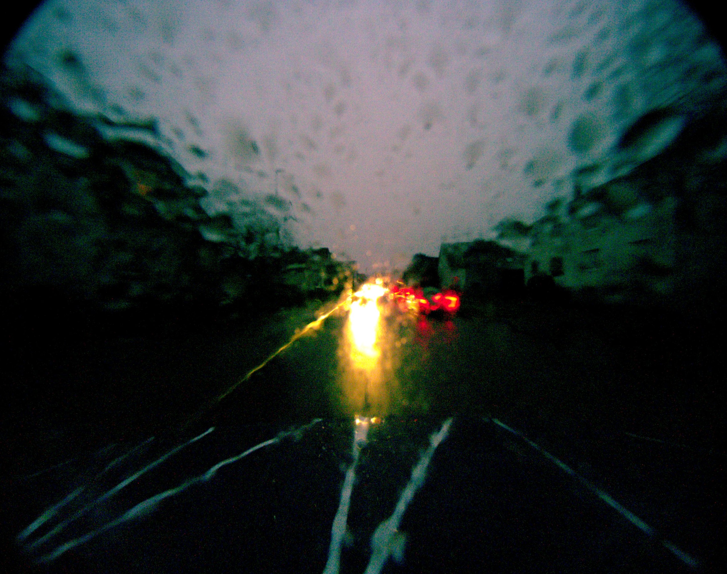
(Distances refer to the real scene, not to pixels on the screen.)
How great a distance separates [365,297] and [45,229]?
22.7m

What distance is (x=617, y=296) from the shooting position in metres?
15.4

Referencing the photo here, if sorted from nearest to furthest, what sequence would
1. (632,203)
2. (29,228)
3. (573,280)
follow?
1. (29,228)
2. (632,203)
3. (573,280)

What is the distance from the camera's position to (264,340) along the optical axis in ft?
26.1

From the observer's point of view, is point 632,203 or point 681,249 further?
point 632,203

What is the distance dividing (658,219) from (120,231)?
24.1 meters

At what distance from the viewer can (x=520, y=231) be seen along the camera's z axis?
27.1 metres

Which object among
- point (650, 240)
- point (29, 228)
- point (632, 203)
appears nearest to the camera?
point (29, 228)

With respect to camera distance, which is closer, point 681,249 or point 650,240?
point 681,249

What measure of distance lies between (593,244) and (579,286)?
316 cm

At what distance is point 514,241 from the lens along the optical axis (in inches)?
1754

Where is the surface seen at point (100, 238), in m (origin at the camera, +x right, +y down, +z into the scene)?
(-8.88, -1.71, 8.56)

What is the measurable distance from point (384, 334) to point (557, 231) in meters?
22.1

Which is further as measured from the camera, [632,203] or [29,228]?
[632,203]

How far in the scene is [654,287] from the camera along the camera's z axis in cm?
1321

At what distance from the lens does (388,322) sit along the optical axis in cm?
1173

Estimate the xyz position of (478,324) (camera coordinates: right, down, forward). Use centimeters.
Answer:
(496, 153, 1116)

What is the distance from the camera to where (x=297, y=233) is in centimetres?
1413

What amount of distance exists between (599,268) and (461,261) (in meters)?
21.8

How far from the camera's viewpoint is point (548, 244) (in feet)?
75.5

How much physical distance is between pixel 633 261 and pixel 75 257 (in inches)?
992

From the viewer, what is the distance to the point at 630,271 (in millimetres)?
14610

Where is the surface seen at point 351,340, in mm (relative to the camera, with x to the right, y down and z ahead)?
(-415, 1623, 8132)
